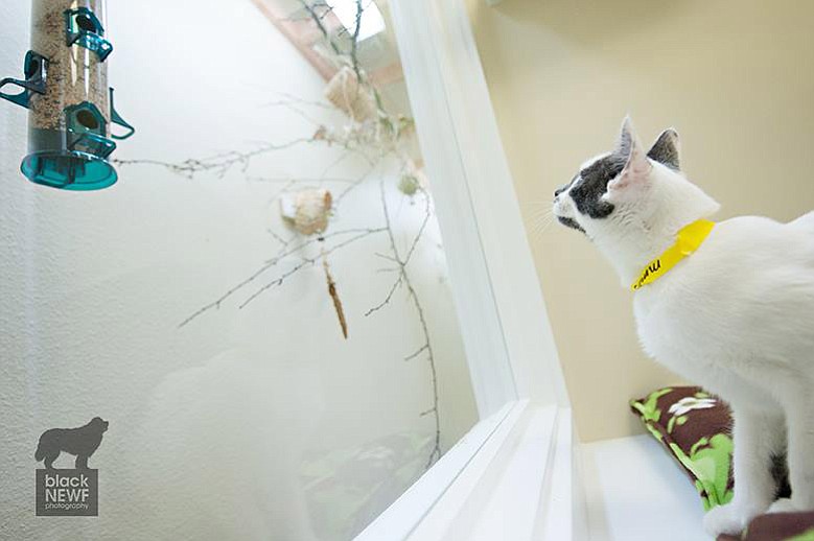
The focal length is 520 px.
Kindly provide the distance between the dried plant stem at pixel <419, 310> and point <719, 155>. I need it in cm. 61.7cm.
Could you check if point <28, 213> is closer to the camera than 53cm? Yes.
Work out how far point <451, 234> is from point <28, 213>. I need it in cm. 58.8cm.
Tell me how far into the scene the dried plant stem at pixel <419, 310> sits, measured from the camera. I need it in cm. 89.1cm.
What distance separates point <716, 109> from the camera? I need it in cm. 96.8cm.
What's the distance from my viewpoint to point <451, 234>? I need it in cm. 84.5cm.
